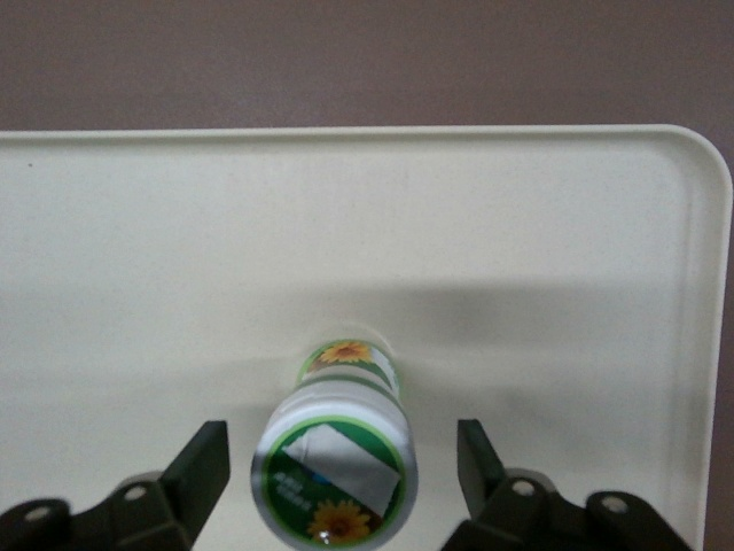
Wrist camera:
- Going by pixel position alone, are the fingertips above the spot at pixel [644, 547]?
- Yes.
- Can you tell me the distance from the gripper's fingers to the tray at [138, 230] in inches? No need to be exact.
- Around 6 inches.
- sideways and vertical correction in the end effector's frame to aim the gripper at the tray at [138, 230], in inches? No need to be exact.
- Left 4 inches; up 3 inches.
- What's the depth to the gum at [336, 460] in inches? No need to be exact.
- Around 5 inches.
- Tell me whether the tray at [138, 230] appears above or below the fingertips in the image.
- Above.
